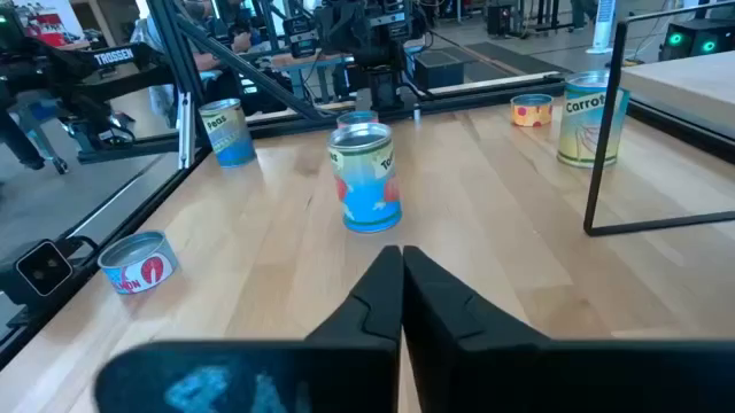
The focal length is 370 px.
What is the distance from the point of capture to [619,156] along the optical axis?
46.0 centimetres

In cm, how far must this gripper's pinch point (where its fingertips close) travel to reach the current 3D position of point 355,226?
28.9

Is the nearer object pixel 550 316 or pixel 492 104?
pixel 550 316

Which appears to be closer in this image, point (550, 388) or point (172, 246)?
point (550, 388)

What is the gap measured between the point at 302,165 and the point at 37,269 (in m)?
0.339

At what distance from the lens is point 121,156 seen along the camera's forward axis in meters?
0.752

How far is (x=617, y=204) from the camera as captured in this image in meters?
0.372

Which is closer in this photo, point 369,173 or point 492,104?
point 369,173

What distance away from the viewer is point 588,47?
394.8 cm

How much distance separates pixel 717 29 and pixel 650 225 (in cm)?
397.9

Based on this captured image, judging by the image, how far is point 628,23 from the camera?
25.3cm

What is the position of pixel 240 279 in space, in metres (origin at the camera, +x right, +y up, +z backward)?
(-0.121, -0.073, -0.359)

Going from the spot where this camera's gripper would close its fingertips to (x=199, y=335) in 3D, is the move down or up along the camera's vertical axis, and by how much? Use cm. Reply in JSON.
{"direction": "down", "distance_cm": 8.9}

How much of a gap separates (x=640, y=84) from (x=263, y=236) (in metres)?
0.366

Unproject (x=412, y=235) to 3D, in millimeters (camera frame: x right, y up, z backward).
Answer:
(48, -32, -380)

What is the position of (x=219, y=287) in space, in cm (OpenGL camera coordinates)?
(-13.8, -7.9, -35.2)

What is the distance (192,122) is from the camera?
0.693m

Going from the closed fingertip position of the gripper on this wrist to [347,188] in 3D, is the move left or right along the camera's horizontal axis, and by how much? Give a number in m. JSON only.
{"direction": "left", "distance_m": 0.029}

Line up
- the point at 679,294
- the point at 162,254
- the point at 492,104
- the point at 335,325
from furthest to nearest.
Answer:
the point at 492,104 > the point at 162,254 > the point at 679,294 > the point at 335,325

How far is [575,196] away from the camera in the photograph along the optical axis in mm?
396

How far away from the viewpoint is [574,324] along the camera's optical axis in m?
0.258

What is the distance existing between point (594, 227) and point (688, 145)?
233 mm

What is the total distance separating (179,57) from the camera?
665 mm

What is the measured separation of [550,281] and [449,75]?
2412 millimetres

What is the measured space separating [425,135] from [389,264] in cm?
55.2

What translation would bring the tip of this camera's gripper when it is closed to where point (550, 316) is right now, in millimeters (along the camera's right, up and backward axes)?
(123, -62, -157)

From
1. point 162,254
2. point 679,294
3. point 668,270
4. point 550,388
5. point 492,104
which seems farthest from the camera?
point 492,104
